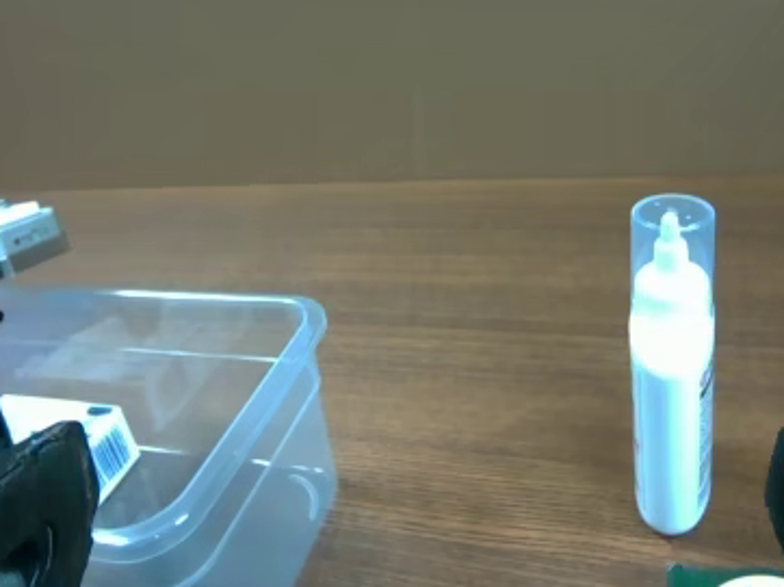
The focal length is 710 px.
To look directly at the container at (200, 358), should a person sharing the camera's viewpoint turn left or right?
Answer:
left
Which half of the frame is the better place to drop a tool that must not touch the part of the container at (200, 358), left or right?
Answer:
right
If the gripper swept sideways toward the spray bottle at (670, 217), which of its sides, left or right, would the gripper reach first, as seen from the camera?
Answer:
left
